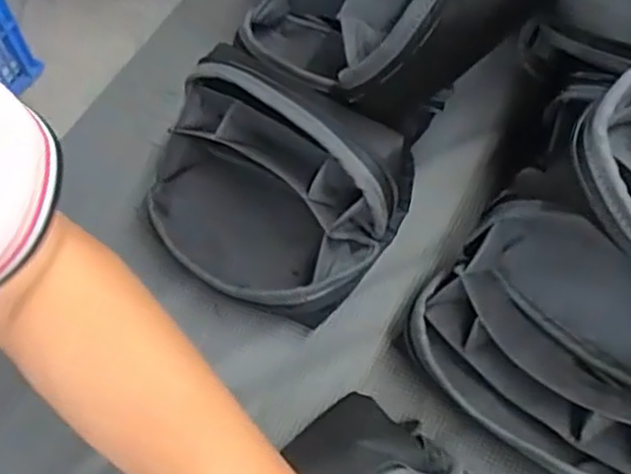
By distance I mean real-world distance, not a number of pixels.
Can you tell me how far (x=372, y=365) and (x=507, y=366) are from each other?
97 mm

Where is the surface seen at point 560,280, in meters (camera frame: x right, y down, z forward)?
(0.154, 0.028, 0.440)

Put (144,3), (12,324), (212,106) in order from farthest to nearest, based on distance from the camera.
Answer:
(144,3) → (212,106) → (12,324)

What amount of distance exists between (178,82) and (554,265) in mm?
365

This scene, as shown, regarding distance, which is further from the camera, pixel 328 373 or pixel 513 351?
pixel 328 373

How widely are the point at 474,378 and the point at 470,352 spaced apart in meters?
0.016

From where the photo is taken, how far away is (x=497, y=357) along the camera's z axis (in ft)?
1.373

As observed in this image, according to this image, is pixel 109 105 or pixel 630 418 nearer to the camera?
pixel 630 418

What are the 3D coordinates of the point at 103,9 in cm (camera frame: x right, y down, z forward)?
(-69.4, -74.7, 227.4)

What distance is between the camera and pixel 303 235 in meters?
0.510

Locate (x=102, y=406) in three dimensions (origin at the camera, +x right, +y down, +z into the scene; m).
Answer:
(-0.091, 0.073, 0.296)

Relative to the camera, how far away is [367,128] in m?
0.437

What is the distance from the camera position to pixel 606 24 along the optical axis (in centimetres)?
40.5

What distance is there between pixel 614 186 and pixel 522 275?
15.6 centimetres

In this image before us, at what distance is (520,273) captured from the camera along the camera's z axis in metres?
0.454

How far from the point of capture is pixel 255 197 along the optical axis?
516 mm

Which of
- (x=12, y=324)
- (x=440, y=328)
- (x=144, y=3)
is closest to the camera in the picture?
(x=12, y=324)

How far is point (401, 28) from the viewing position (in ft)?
1.245

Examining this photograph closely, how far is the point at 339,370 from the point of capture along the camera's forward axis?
476mm

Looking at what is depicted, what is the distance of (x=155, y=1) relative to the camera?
219.2 cm

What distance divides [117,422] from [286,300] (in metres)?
0.172

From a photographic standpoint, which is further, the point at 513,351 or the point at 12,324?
the point at 513,351

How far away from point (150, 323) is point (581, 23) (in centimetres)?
30.3
